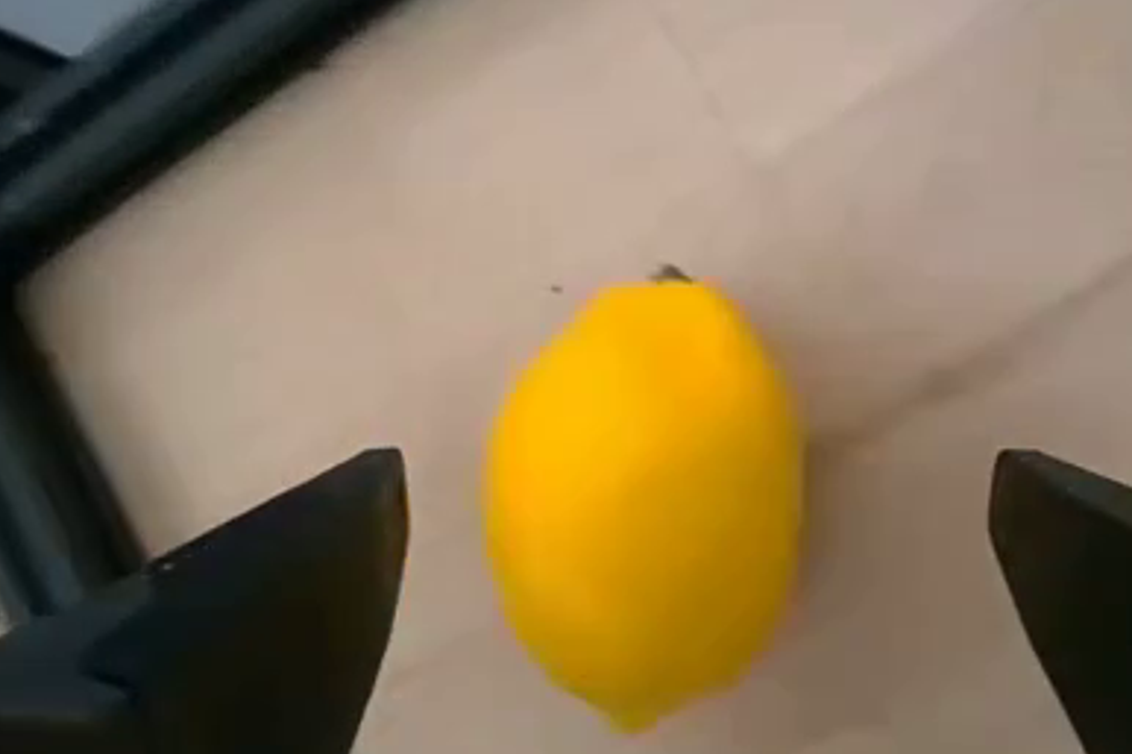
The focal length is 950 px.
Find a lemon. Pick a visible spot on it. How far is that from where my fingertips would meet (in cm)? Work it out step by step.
Where the fingertips would meet: at (705, 509), depth ≈ 11.0 cm
Lemon: at (646, 441), depth ≈ 13.0 cm
Ahead = object depth - fingertip depth = 13.0 - 11.0 = 2.0 cm
Right of the fingertips ≈ -0.6 cm
Down from the fingertips ≈ -0.6 cm
Distance = √(ahead² + right² + down²) = √(2.0² + (-0.6)² + (-0.6)²) = 2.2 cm
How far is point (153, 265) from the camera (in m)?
0.195
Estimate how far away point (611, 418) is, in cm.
13.1
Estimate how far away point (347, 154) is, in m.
0.187
